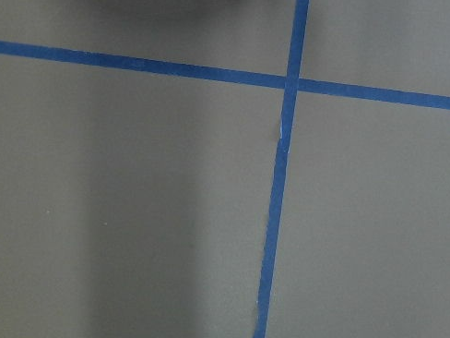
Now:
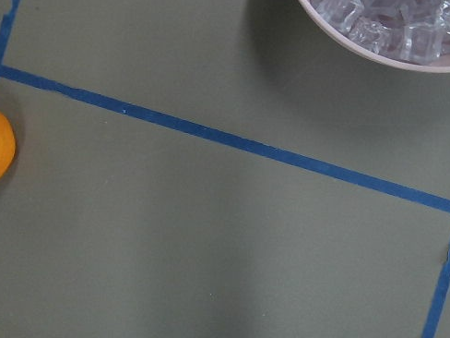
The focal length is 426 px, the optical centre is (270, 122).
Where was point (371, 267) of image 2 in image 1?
[205, 156]
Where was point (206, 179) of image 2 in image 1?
[19, 97]
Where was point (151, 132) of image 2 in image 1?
out of view
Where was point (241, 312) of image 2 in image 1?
[83, 224]
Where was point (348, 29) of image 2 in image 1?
out of view
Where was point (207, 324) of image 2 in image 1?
[52, 242]
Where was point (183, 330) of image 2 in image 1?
[29, 252]
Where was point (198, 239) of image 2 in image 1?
[24, 159]
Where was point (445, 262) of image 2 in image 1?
[280, 139]
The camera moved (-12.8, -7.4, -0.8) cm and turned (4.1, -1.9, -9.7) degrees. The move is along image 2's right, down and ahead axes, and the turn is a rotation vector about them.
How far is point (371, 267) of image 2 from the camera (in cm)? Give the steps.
Same point in image 1: (205, 156)
Lens distortion: small
With the camera's turn undone = (205, 156) rotated by (-4.1, 1.9, 9.7) degrees = (212, 176)
Shift in x = 212 - 371 = -159 px
Pixels from centre = 212 - 270 = -58 px
Depth = (focal length · move right - pixels from centre · move ahead) / shift = (426 · (-12.8) - (-58) · (-0.8)) / (-159) = (-5452.8 - 46.4) / (-159) = -5499.2 / (-159) = 34.6 cm
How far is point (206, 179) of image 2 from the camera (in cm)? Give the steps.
Same point in image 1: (19, 97)
Lens distortion: small
With the camera's turn undone = (19, 97) rotated by (-4.1, 1.9, 9.7) degrees = (44, 88)
Shift in x = 44 - 206 = -162 px
Pixels from centre = 44 - 270 = -226 px
Depth = (focal length · move right - pixels from centre · move ahead) / shift = (426 · (-12.8) - (-226) · (-0.8)) / (-162) = (-5452.8 - 180.8) / (-162) = -5633.6 / (-162) = 34.8 cm
